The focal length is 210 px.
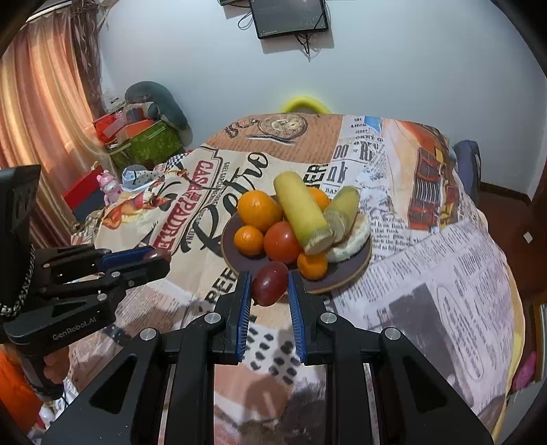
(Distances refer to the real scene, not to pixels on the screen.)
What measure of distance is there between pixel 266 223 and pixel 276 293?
0.492 feet

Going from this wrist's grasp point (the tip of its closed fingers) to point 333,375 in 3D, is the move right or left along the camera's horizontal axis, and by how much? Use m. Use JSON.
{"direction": "right", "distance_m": 0.019}

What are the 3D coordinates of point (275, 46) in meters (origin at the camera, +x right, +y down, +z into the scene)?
(0.043, -1.025, 0.882)

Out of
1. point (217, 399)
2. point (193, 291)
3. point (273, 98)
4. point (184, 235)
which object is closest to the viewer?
point (217, 399)

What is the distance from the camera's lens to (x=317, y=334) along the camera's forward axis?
0.239ft

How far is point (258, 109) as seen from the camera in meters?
1.215

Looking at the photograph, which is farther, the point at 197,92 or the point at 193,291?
the point at 197,92

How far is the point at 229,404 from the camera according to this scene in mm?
140

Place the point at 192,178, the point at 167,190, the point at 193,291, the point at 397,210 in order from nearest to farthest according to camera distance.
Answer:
1. the point at 193,291
2. the point at 397,210
3. the point at 167,190
4. the point at 192,178

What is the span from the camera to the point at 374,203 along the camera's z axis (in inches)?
11.71

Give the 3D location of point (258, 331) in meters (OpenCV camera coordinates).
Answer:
(-0.009, 0.107, 0.197)

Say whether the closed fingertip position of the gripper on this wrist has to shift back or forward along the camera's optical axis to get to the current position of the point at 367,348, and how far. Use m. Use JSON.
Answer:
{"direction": "back", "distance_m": 0.068}

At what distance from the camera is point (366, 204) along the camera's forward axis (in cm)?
30.3

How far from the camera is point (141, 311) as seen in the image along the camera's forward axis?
23.0cm

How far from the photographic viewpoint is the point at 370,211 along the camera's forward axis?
29.0 cm

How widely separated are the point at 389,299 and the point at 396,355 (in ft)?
0.555

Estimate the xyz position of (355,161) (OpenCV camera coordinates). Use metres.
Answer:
(0.169, -0.126, 0.371)

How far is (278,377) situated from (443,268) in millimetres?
227

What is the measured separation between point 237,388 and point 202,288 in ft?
0.426

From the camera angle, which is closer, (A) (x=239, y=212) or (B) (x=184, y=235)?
(A) (x=239, y=212)

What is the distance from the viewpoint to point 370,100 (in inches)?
37.48

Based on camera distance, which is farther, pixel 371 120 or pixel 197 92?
pixel 197 92

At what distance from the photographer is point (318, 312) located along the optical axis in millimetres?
83

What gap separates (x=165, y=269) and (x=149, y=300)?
136mm

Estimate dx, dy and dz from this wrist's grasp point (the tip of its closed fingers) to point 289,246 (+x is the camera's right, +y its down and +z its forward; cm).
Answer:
(2.2, -1.6, 9.4)

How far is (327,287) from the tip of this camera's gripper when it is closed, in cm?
9.1

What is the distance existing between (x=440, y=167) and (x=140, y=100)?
1738mm
